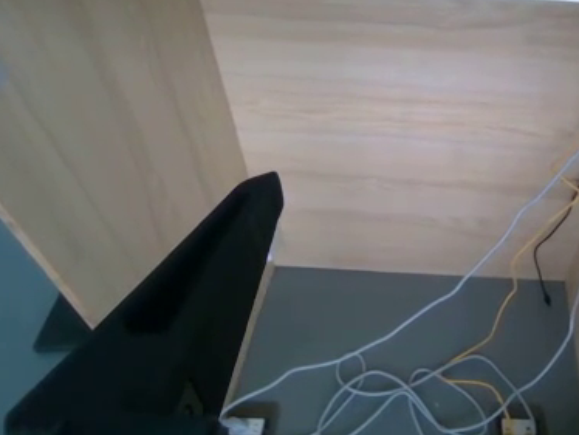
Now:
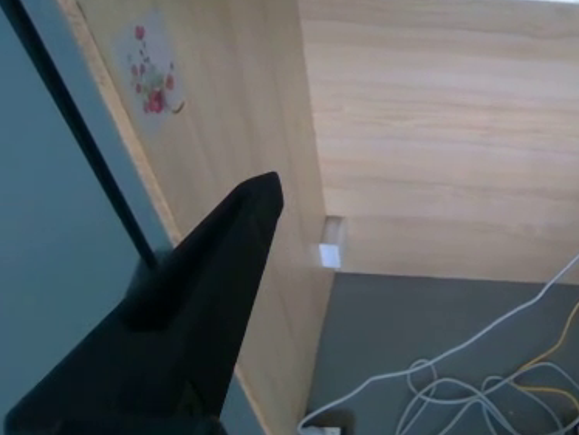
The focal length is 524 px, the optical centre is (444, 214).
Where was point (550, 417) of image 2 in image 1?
[474, 409]
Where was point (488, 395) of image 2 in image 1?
[414, 387]
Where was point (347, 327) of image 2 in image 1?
[281, 319]
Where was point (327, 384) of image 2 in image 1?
[252, 375]
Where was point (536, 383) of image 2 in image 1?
[464, 375]
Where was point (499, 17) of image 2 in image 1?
[397, 10]
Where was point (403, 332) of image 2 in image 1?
[336, 324]
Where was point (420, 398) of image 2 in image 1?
[346, 390]
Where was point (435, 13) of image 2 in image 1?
[335, 5]
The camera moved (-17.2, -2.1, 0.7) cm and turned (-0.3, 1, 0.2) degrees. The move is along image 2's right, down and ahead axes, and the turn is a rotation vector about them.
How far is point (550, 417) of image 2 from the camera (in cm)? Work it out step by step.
In image 1: (474, 409)
Lens distortion: small
With the camera's turn undone = (474, 409) rotated by (0.3, -1, -0.2) degrees = (465, 406)
Parallax in x = 465 - 550 = -85 px
Pixels from centre = 465 - 444 = 21 px
Depth = (focal length × move right - pixels from centre × move ahead) / parallax = (524 × (-17.2) - 21 × 0.7) / (-85) = (-9012.8 - 14.7) / (-85) = -9027.5 / (-85) = 106.2 cm
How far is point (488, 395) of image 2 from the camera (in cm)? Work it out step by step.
In image 1: (414, 387)
Lens distortion: small
With the camera's turn undone = (414, 387) rotated by (0.3, -1, -0.2) degrees = (405, 384)
Parallax in x = 405 - 488 = -83 px
Pixels from centre = 405 - 444 = -39 px
Depth = (focal length × move right - pixels from centre × move ahead) / parallax = (524 × (-17.2) - (-39) × 0.7) / (-83) = (-9012.8 - (-27.3)) / (-83) = -8985.5 / (-83) = 108.3 cm
